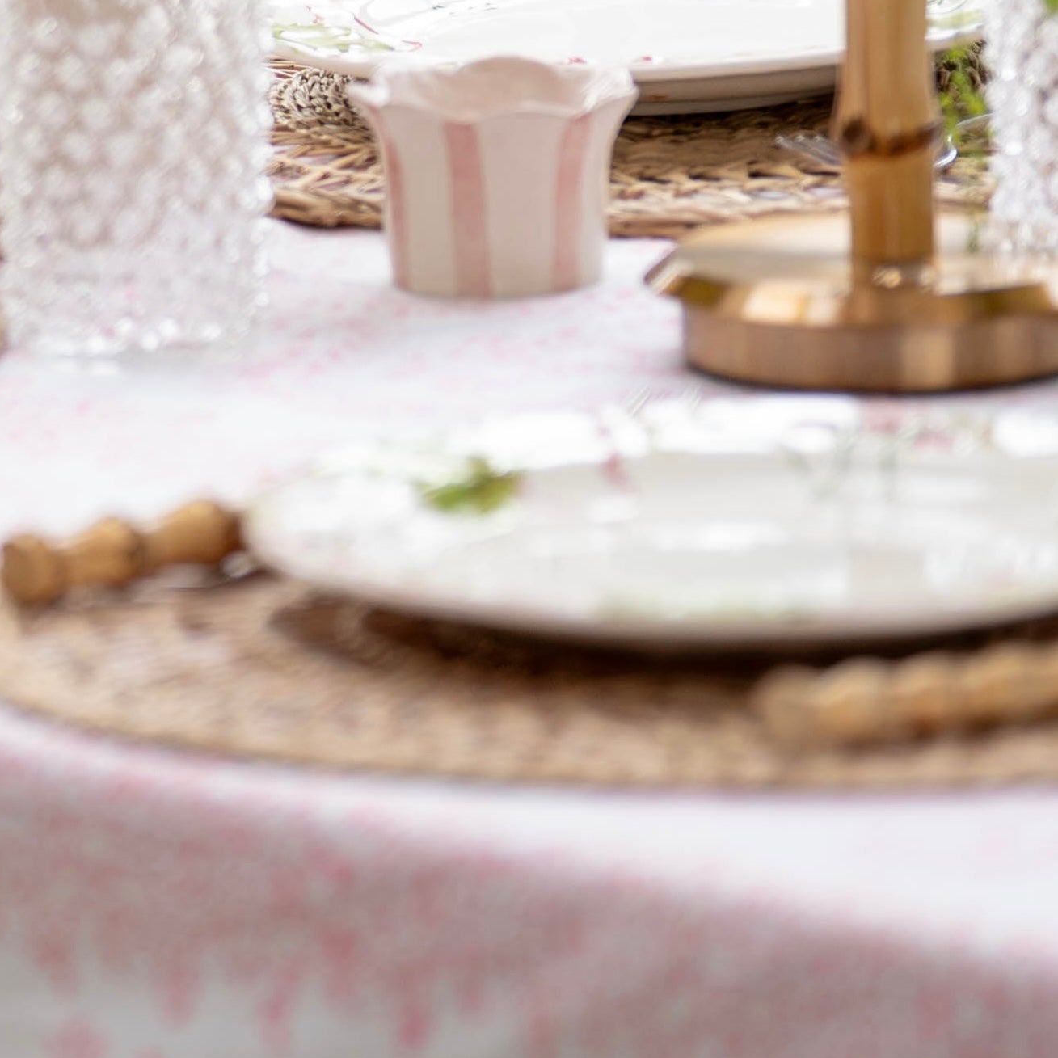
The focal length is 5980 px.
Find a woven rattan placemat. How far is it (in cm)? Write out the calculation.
Location: (641, 162)
Edges: (271, 155), (962, 174)
Apparent span = √((962 − 271)² + (174 − 155)²) = 691 px
Real span ≈ 18.0 cm
Distance from the camera = focal length × real span ÷ apparent span = 5980 × 18.0 ÷ 691 = 155.8 cm
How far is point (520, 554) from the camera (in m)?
1.254
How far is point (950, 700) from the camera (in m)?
1.191
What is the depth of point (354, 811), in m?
1.182
